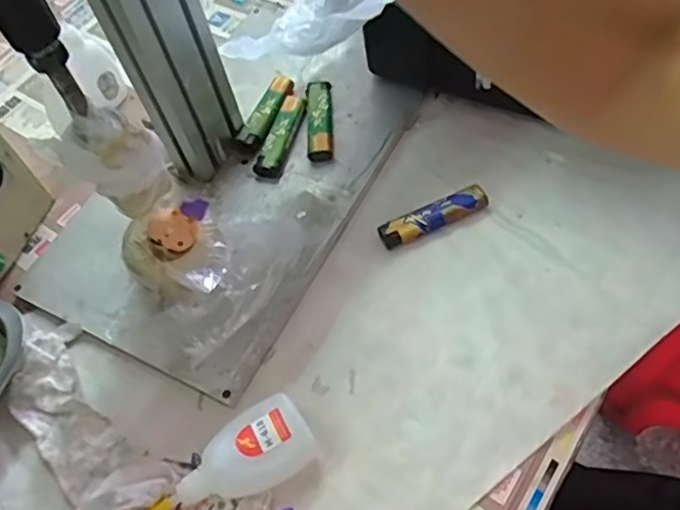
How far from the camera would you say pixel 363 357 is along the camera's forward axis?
0.402m

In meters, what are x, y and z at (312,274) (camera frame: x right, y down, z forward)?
(-0.019, 0.013, 0.430)

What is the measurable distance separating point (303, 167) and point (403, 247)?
0.109 m

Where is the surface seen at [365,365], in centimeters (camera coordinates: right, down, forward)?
(1.6, 7.1, 40.0)

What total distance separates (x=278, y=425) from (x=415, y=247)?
16.0cm

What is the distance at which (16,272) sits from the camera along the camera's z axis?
0.482 metres

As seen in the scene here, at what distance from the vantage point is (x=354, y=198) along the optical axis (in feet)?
1.532

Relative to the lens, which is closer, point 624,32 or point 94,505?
point 624,32

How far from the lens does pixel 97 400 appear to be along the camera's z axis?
41.0 cm

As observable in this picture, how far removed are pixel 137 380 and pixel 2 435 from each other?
0.091 metres

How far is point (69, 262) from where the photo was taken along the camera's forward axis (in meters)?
0.466

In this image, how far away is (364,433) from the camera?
0.376m

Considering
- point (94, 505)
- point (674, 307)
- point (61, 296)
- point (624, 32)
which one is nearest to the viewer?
point (624, 32)

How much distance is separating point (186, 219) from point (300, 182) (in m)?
0.117

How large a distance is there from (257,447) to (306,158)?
0.233m

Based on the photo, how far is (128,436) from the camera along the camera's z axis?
1.290 ft

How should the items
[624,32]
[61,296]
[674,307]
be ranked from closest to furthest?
[624,32] < [674,307] < [61,296]

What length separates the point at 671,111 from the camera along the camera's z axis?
0.828 feet

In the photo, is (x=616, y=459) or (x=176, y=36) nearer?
(x=176, y=36)

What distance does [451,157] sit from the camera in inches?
19.01

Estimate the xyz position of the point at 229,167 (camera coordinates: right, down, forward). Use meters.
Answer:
(-0.089, -0.071, 0.498)

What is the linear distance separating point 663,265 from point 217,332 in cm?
29.1

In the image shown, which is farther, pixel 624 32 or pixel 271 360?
pixel 271 360
